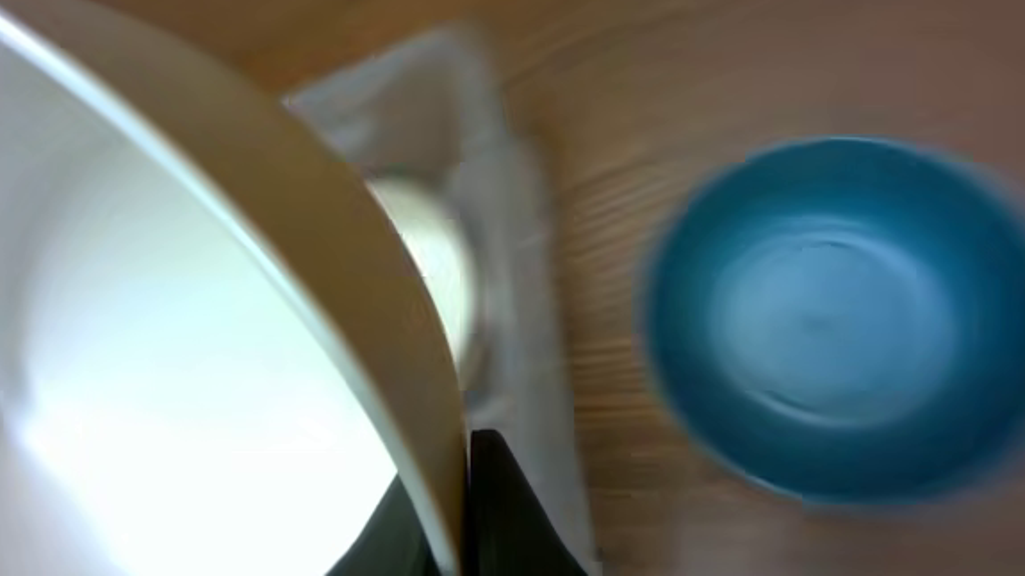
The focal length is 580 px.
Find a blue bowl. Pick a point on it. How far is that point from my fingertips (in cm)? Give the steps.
Where the fingertips would meet: pixel (453, 465), depth ~ 9.5 cm
Blue bowl: pixel (838, 289), depth ~ 30.8 cm
Ahead = object depth - fingertip depth = 30.8 - 9.5 = 21.3 cm
Right of the fingertips ~ 20.6 cm
Down from the fingertips ~ -1.5 cm
Distance = sqrt(ahead**2 + right**2 + down**2) = sqrt(21.3**2 + 20.6**2 + (-1.5)**2) = 29.7 cm
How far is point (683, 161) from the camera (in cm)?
37.0
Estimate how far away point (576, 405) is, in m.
0.372
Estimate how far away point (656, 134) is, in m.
0.382
